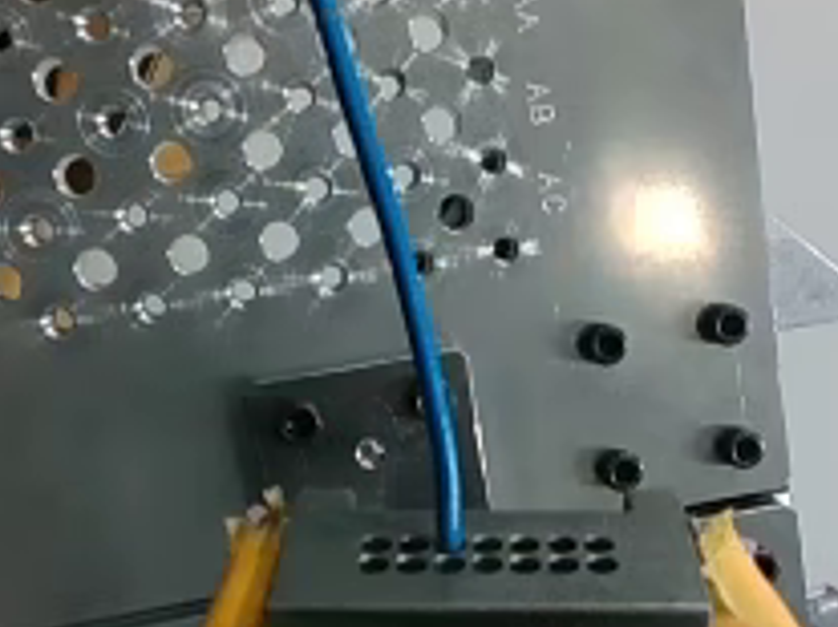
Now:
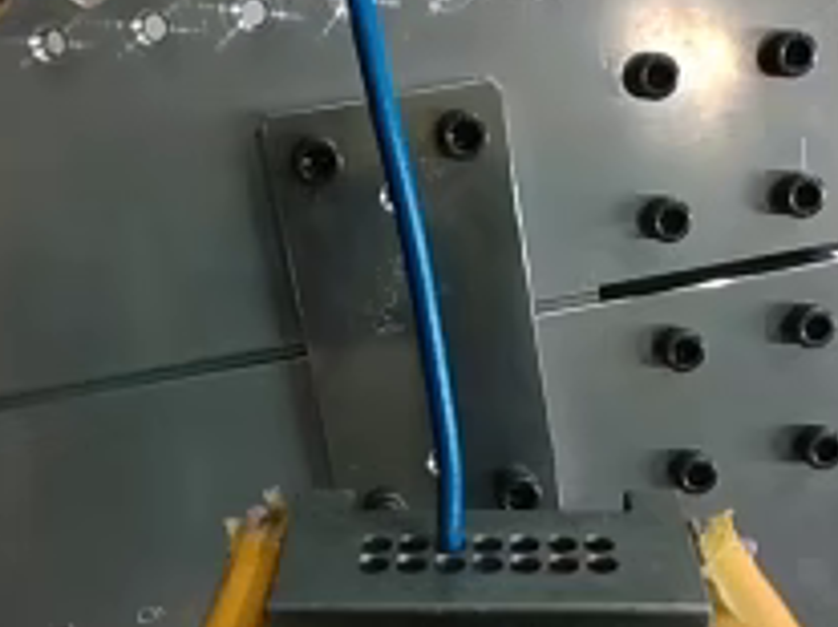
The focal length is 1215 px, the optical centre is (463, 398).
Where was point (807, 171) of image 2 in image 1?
[746, 426]
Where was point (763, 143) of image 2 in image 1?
[705, 401]
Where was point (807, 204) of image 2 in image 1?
[748, 456]
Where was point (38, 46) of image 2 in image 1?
[48, 324]
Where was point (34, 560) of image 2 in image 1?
out of view
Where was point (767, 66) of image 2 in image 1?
[706, 334]
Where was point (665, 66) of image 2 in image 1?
[614, 336]
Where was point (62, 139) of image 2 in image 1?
[66, 405]
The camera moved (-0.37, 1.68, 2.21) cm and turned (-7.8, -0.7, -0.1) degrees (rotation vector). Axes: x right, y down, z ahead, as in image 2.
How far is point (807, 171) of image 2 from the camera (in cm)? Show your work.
Same point in image 1: (746, 426)
Lens distortion: small
Without the rotation = (746, 426) rotated by (7.8, 0.7, 0.1) degrees = (764, 260)
Parallax in y = 260 - 171 = 89 px
Pixels from centre = 260 - 398 = -138 px
Depth = (focal length * move down - pixels from centre * move ahead) / parallax = (1215 * 1.68 - (-138) * 2.21) / 89 = (2041.2 - (-304.98)) / 89 = 2346.18 / 89 = 26.4 cm
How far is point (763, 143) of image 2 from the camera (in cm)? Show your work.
Same point in image 1: (705, 401)
Lens distortion: small
Without the rotation = (705, 401) rotated by (7.8, 0.7, 0.1) degrees = (723, 235)
Parallax in y = 235 - 143 = 92 px
Pixels from centre = 235 - 398 = -163 px
Depth = (focal length * move down - pixels from centre * move ahead) / parallax = (1215 * 1.68 - (-163) * 2.21) / 92 = (2041.2 - (-360.23)) / 92 = 2401.43 / 92 = 26.1 cm
